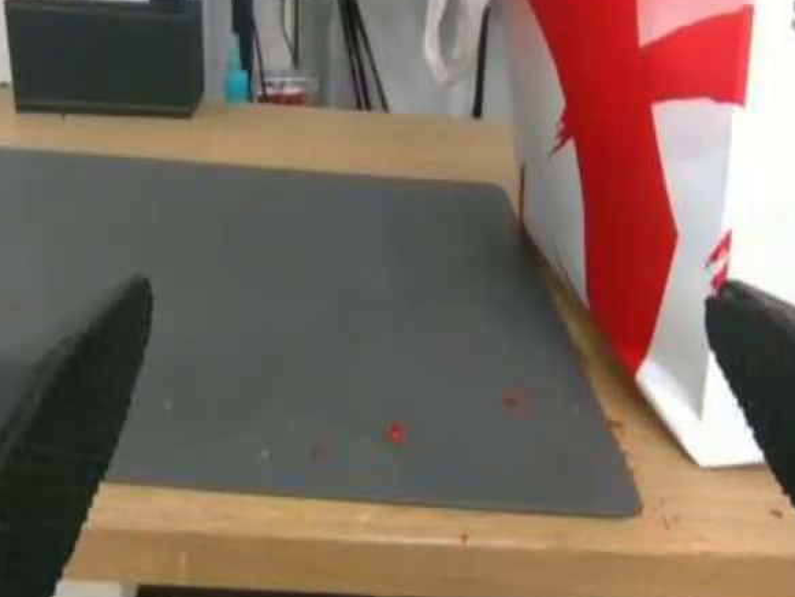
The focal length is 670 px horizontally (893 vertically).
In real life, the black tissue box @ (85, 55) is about 21 cm long.
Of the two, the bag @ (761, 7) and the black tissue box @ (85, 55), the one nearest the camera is the bag.
